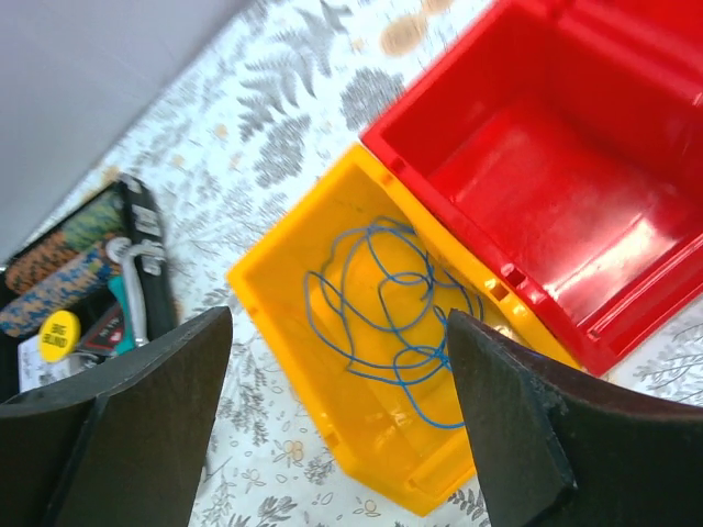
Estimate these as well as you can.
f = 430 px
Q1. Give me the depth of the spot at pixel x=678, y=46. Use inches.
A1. about 7.6 in

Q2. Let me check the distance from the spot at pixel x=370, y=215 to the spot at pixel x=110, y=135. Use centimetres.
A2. about 35.8 cm

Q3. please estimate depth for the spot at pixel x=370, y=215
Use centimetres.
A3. about 30.3 cm

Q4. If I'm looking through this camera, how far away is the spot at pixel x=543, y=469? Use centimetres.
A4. about 8.0 cm

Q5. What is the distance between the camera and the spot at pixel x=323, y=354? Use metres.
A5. about 0.278 m

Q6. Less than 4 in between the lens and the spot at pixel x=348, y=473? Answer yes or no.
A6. no

